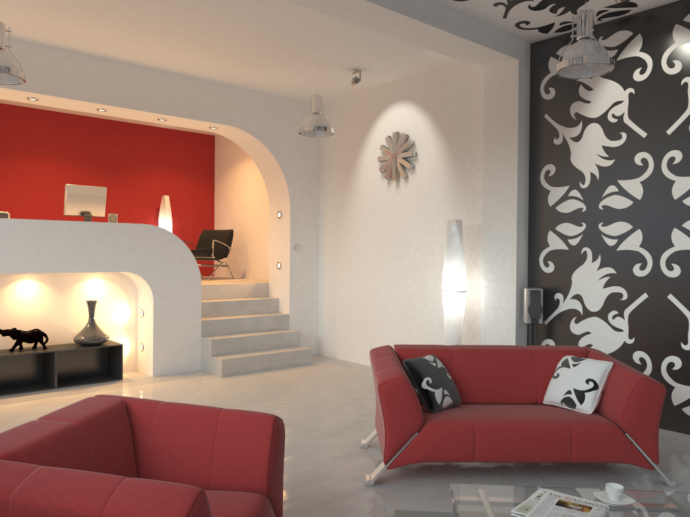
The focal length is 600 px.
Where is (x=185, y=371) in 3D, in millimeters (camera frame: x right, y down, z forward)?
(-1886, 1344, 7072)

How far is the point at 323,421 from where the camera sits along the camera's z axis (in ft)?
16.6

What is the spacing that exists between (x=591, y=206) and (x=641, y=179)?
1.59 ft

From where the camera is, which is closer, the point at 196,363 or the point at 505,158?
the point at 505,158

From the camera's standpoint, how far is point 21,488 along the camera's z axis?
73.6 inches

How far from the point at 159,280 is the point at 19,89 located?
2.40 meters

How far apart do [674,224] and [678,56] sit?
4.46 ft

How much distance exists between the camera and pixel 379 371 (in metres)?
3.91

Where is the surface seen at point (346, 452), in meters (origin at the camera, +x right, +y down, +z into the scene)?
(0.01, 1.39, 4.28)

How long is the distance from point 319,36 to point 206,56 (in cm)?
137

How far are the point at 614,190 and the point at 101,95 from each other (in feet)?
17.2

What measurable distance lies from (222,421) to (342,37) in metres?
4.18

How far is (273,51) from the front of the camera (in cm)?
615

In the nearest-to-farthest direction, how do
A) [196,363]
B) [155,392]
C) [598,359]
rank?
[598,359]
[155,392]
[196,363]

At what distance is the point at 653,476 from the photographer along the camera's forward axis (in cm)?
386

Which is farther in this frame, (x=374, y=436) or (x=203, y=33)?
(x=203, y=33)

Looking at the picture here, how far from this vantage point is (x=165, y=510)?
5.89 ft

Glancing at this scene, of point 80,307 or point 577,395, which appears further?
point 80,307

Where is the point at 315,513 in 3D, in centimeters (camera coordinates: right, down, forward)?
(-16, 140, 327)

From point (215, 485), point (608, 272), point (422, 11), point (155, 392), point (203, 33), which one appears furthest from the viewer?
point (155, 392)

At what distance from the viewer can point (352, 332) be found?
7841mm

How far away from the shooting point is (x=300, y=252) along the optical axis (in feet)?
26.8

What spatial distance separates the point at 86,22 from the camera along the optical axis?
17.8 ft
